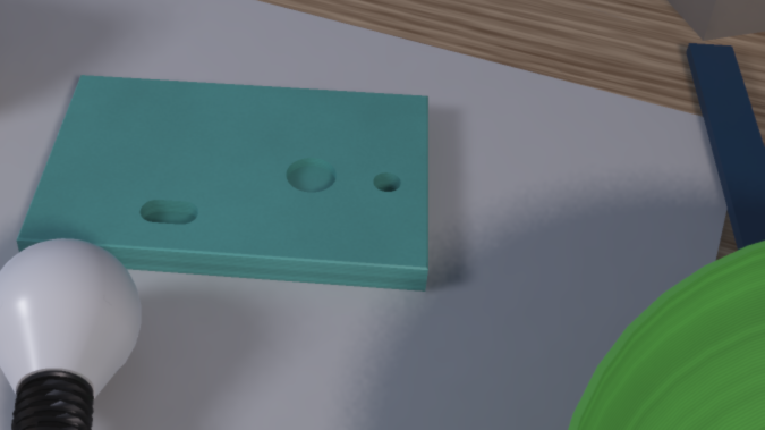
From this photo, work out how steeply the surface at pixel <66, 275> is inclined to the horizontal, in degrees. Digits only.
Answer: 15
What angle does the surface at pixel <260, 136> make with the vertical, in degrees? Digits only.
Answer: 90
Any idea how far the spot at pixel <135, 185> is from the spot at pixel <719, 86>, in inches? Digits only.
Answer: 7
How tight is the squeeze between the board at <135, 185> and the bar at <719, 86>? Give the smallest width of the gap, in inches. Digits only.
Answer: 3
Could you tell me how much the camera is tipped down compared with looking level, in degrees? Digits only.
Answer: 45
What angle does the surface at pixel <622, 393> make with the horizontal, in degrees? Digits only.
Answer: 67
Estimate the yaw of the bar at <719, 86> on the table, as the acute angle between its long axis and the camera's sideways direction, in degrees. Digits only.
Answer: 87
